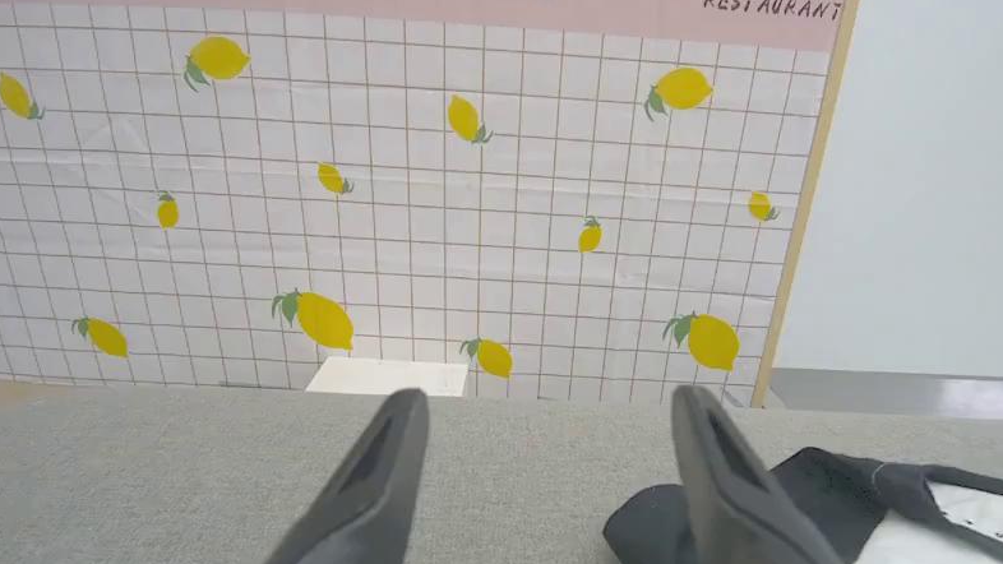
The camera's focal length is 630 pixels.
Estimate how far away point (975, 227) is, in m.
1.074
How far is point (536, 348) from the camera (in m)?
0.979
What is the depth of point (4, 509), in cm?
32.8
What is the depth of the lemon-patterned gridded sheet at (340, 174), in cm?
87.2
